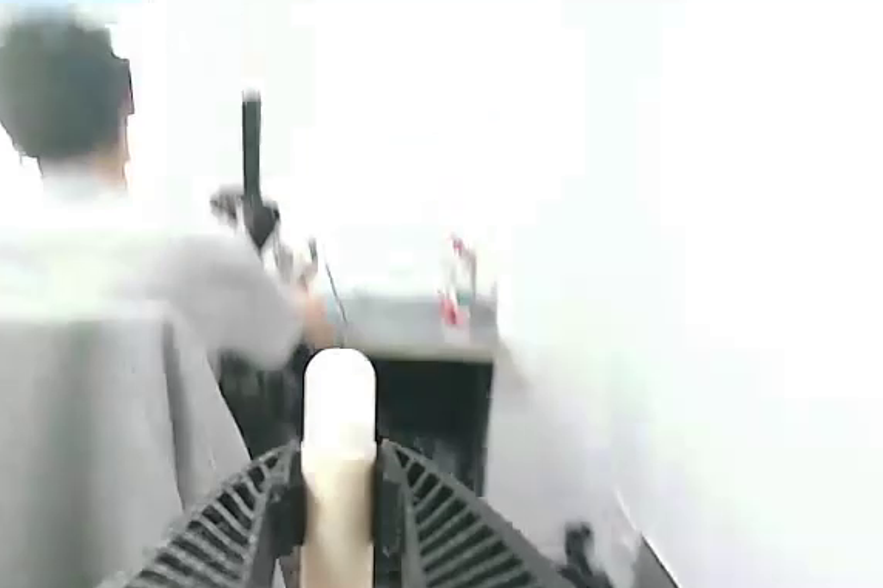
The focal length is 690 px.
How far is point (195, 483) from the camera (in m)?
0.716
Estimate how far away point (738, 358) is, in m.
0.996
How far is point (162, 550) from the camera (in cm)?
10.0
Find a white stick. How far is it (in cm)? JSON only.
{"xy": [324, 545], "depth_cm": 13.3}
